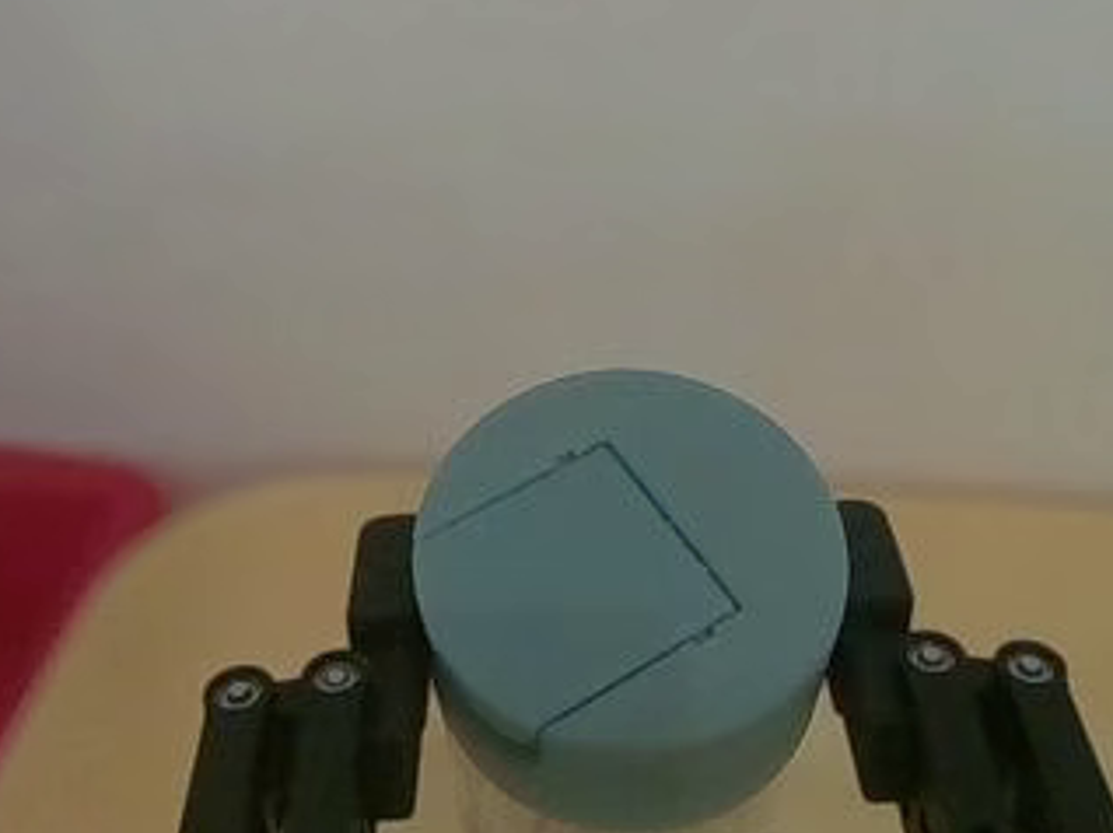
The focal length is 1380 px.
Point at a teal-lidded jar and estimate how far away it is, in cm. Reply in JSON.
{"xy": [617, 593], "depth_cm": 15.7}
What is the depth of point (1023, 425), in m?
0.346
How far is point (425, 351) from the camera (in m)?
0.364
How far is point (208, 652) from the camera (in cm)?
36.6
